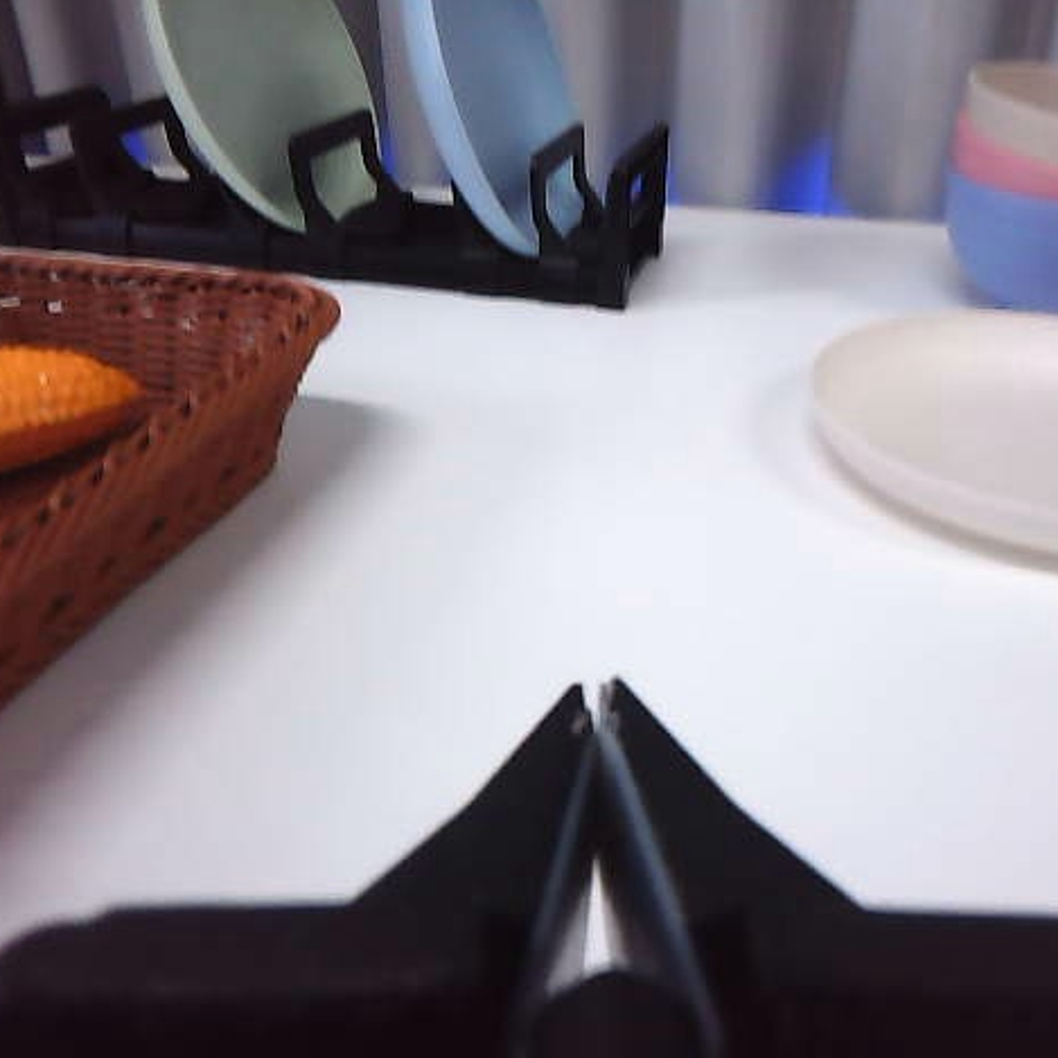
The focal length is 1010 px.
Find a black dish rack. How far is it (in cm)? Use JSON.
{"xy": [95, 199], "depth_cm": 65.5}
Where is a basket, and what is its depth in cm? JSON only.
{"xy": [30, 551], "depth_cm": 25.0}
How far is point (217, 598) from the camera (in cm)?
33.9
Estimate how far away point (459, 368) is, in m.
0.513
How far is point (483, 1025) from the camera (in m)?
0.060
